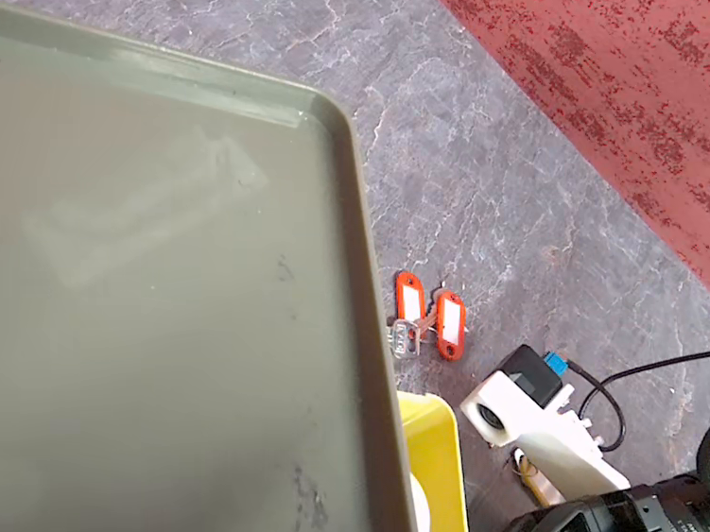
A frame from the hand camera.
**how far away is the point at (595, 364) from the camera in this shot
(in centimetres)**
Depth: 51.3 cm.

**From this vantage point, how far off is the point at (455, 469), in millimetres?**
Somewhere near 315 mm.

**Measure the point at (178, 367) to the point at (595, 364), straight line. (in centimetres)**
approx 44.5 cm

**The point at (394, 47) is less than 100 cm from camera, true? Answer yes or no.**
Yes.

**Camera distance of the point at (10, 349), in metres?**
The camera is 0.114 m from the point at (10, 349).

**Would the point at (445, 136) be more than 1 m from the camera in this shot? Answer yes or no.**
No.

